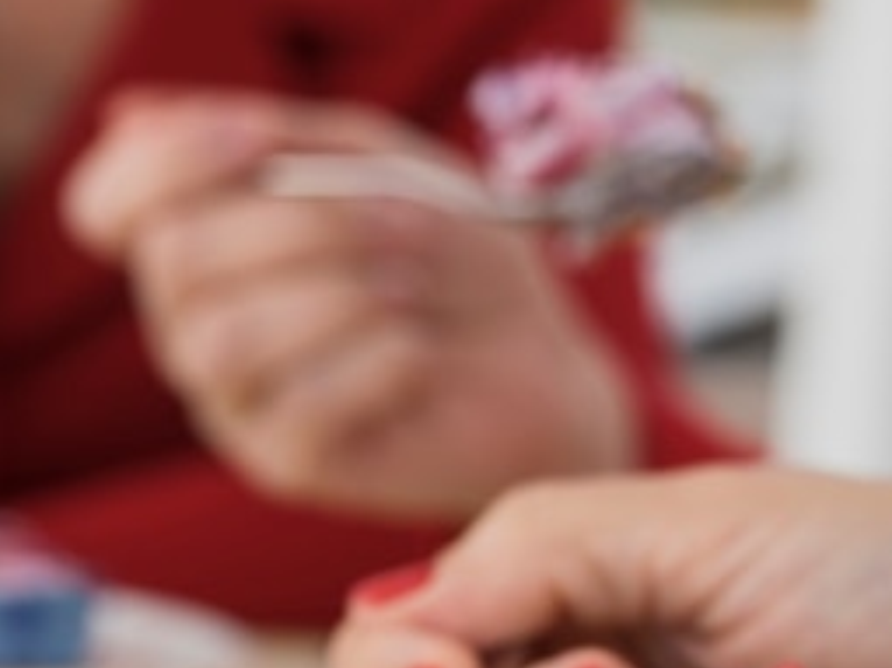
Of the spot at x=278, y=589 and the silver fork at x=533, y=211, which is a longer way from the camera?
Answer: The spot at x=278, y=589
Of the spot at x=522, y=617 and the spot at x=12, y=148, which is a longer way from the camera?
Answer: The spot at x=12, y=148
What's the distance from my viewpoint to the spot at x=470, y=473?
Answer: ~1.26m
